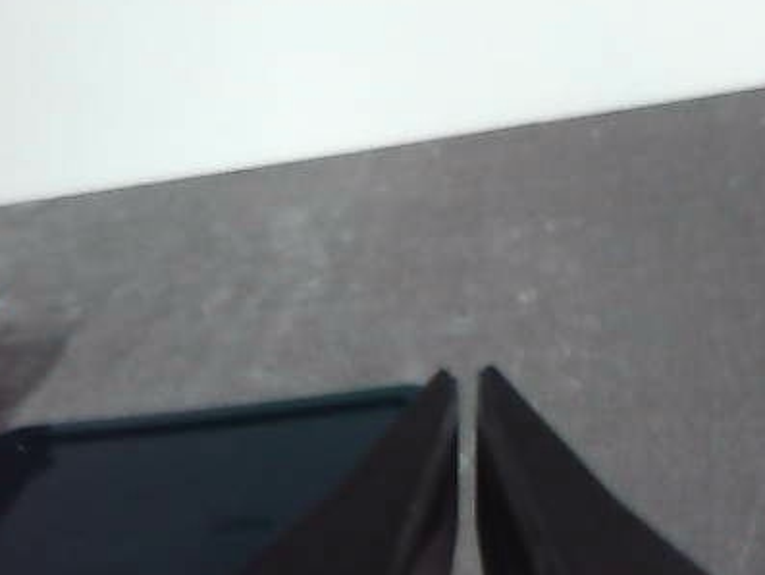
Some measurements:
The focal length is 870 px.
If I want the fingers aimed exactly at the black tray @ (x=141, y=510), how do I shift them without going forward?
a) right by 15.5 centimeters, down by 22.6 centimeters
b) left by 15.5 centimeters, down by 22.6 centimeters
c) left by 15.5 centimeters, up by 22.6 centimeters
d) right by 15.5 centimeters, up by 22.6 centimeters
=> b)
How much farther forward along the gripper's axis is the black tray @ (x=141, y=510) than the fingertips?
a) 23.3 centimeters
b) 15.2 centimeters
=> a)
